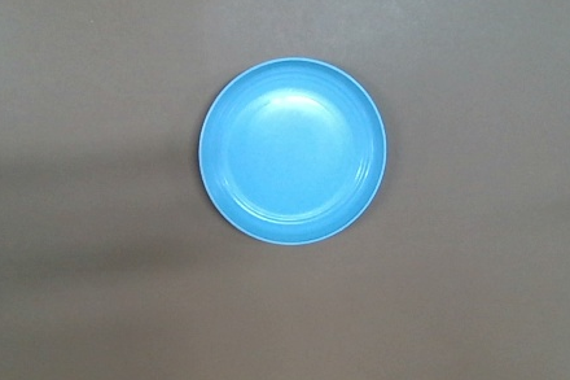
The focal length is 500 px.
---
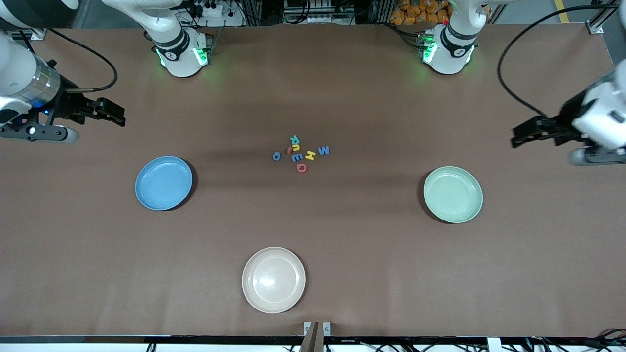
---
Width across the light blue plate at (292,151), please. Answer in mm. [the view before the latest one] 199
